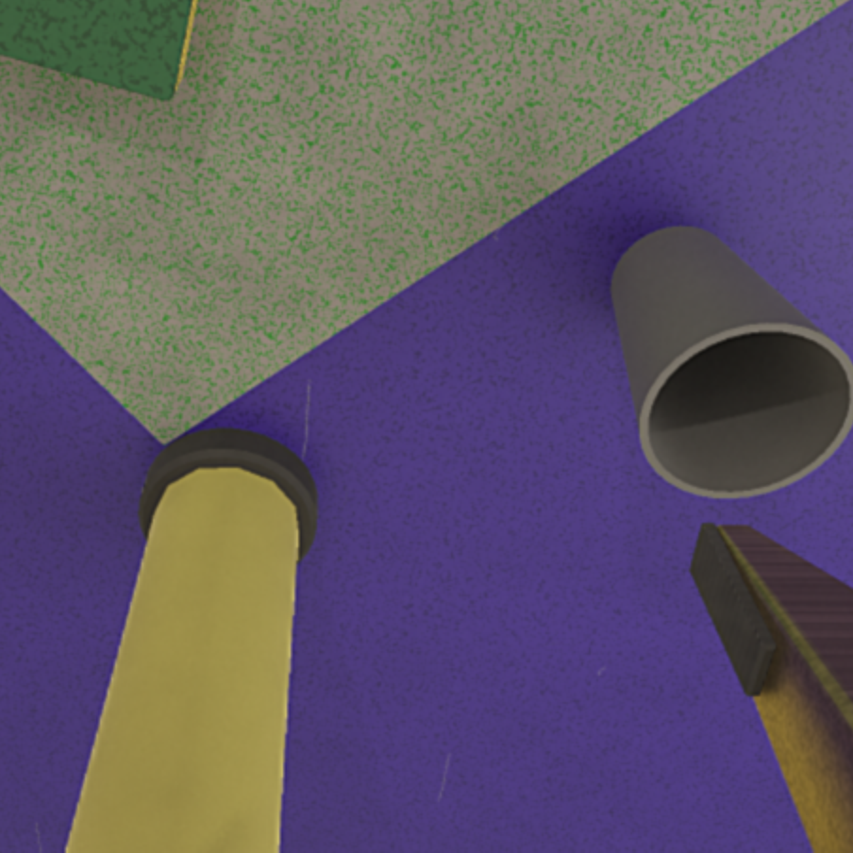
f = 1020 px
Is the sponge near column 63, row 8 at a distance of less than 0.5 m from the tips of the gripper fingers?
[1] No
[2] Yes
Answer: [2] Yes
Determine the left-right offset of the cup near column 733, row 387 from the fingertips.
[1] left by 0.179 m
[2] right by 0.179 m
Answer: [2] right by 0.179 m
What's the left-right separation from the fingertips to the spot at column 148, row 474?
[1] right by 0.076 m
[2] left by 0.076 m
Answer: [2] left by 0.076 m
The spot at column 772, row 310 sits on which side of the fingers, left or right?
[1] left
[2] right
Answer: [2] right
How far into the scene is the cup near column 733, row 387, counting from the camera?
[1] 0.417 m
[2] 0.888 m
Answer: [1] 0.417 m
